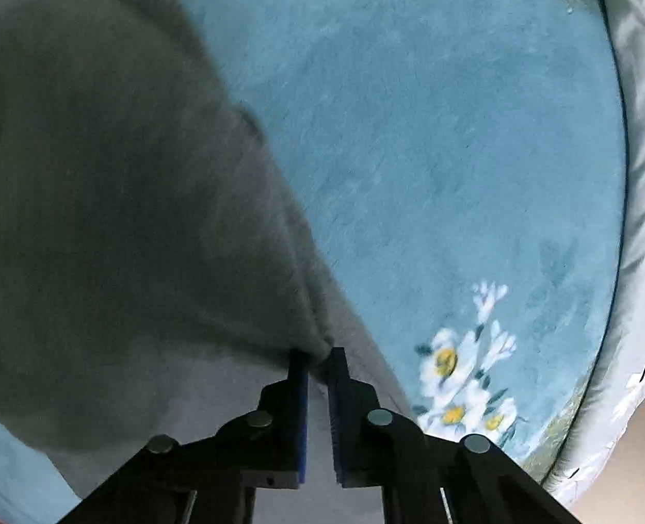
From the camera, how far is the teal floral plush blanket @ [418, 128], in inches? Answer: 4.9
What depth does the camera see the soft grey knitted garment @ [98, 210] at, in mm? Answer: 92
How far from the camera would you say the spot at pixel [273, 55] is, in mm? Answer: 97
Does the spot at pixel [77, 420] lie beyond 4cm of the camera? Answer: Yes
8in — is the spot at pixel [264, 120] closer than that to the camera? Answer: Yes
